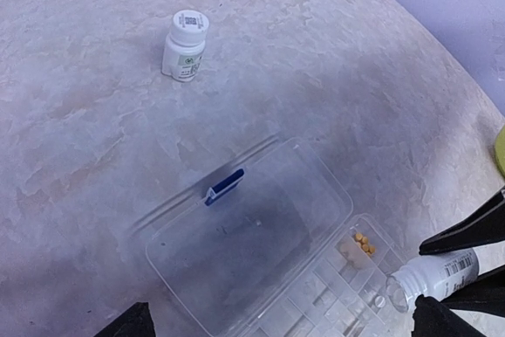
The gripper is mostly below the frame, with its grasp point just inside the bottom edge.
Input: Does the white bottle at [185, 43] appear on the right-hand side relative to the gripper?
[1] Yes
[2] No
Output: 2
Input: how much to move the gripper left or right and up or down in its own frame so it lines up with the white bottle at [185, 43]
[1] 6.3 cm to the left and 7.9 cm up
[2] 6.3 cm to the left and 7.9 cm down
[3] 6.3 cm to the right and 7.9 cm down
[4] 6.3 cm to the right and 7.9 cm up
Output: 1
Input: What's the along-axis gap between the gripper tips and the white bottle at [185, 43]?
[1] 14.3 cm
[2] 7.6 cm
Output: 1
